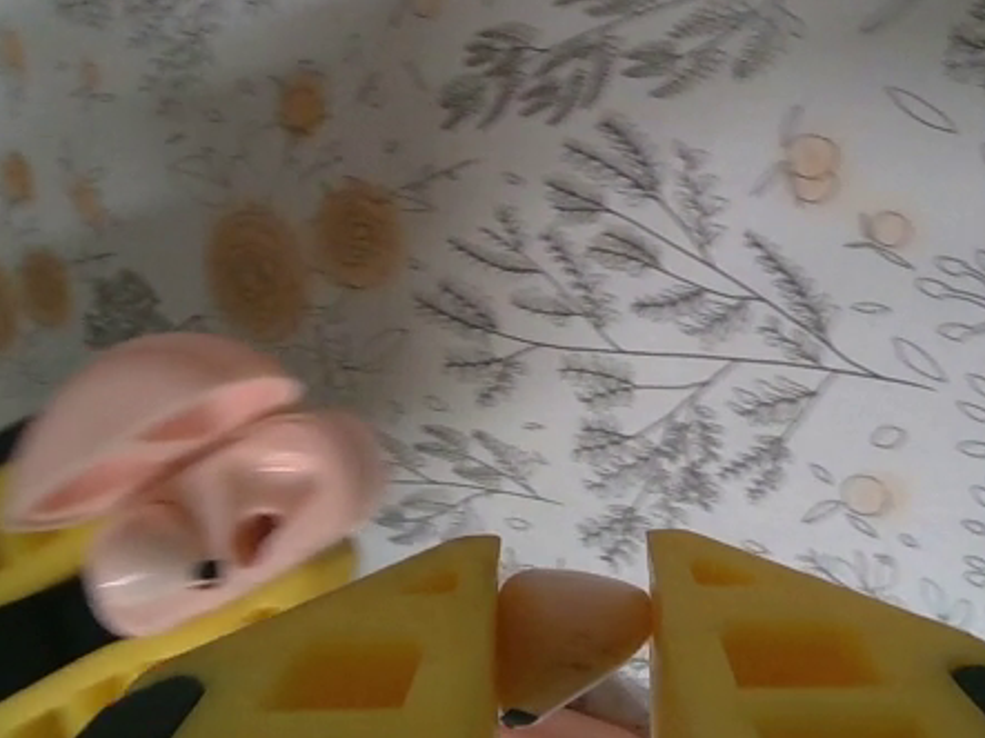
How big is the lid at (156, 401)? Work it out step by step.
True size ≈ 3.9 cm
Edge pixels: (8, 487), (249, 349)
Apparent size = √((249 − 8)² + (487 − 349)²) = 278 px
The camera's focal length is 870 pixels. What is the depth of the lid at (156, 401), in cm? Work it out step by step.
Depth = focal length × true size / apparent size = 870 × 3.9 / 278 = 12.2 cm
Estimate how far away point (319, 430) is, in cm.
13.1
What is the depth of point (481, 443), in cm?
22.1
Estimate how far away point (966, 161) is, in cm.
15.7
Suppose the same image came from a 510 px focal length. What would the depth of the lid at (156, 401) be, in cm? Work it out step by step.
Depth = focal length × true size / apparent size = 510 × 3.9 / 278 = 7.2 cm
